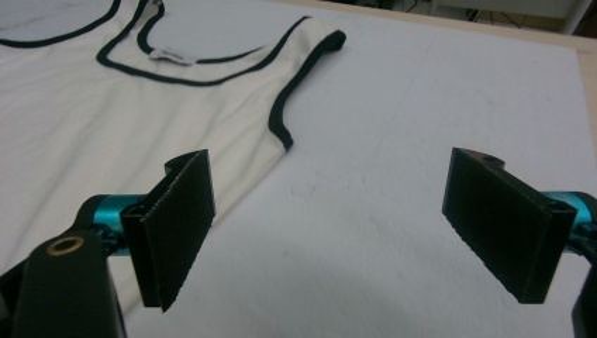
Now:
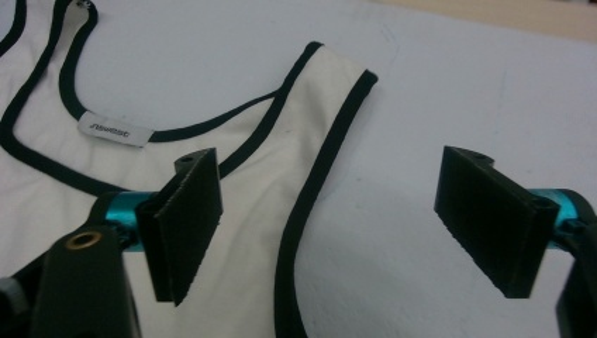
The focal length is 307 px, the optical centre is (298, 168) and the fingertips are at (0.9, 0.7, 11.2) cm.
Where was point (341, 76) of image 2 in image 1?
[322, 31]
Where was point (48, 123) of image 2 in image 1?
[129, 55]
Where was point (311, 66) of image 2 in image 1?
[304, 25]
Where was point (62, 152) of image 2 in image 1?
[138, 66]
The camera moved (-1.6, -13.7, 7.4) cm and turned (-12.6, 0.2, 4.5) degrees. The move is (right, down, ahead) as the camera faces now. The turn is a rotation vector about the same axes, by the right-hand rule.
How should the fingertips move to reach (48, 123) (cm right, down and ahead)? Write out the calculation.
Same point in image 1: (129, 55)
Lens distortion: small
Corrected for the turn = (129, 55) rotated by (12.6, -0.2, -4.5) degrees = (97, -14)
Parallax in y = -14 - 123 = -137 px
Pixels from centre = -14 - 168 = -182 px
Depth = (focal length * move down - pixels from centre * move ahead) / parallax = (307 * (-13.7) - (-182) * 7.4) / (-137) = (-4205.9 - (-1346.8)) / (-137) = -2859.1 / (-137) = 20.9 cm
Right of the camera ~ -17.2 cm
Down from the camera ~ -3.1 cm
Offset = (right, down, depth) - fingertips = (-17.2, -3.1, 20.9) - (0.9, 0.7, 11.2) = (-18.1, -3.8, 9.7) cm
Would the fingertips close on that exact spot? no
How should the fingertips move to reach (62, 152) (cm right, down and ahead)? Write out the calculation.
Same point in image 1: (138, 66)
Lens distortion: small
Corrected for the turn = (138, 66) rotated by (12.6, -0.2, -4.5) degrees = (109, -1)
Parallax in y = -1 - 152 = -153 px
Pixels from centre = -1 - 168 = -169 px
Depth = (focal length * move down - pixels from centre * move ahead) / parallax = (307 * (-13.7) - (-169) * 7.4) / (-153) = (-4205.9 - (-1250.6)) / (-153) = -2955.3 / (-153) = 19.3 cm
Right of the camera ~ -15.0 cm
Down from the camera ~ -1.0 cm
Offset = (right, down, depth) - fingertips = (-15.0, -1.0, 19.3) - (0.9, 0.7, 11.2) = (-15.9, -1.7, 8.1) cm
Would the fingertips close on that exact spot? no
